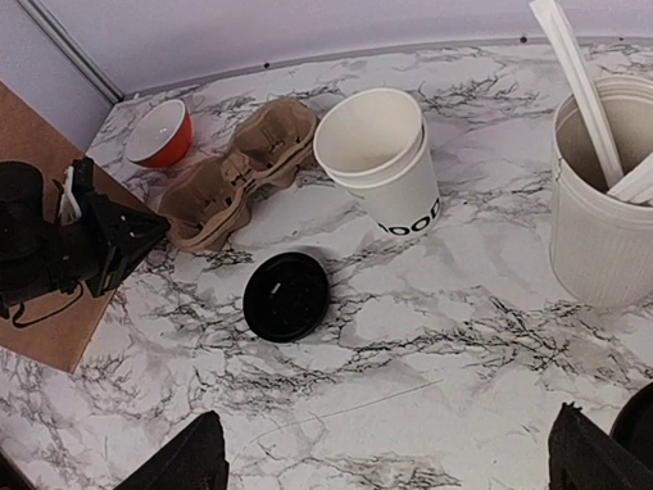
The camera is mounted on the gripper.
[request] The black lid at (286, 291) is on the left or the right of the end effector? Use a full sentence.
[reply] Relative to the end effector, the black lid at (286, 291) falls on the left.
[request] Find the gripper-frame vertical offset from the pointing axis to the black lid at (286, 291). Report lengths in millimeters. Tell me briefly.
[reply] Move the gripper 166mm down.
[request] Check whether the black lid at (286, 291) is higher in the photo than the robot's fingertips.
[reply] Yes.
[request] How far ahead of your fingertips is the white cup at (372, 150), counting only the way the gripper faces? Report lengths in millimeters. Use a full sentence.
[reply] Ignoring sideways offset, the white cup at (372, 150) is ahead of the fingertips along the tool axis by 296mm.
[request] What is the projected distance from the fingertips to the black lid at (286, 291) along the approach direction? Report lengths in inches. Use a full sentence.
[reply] Counting only the direction the gripper points, the black lid at (286, 291) is ahead of the jaw tips by 11.5in.
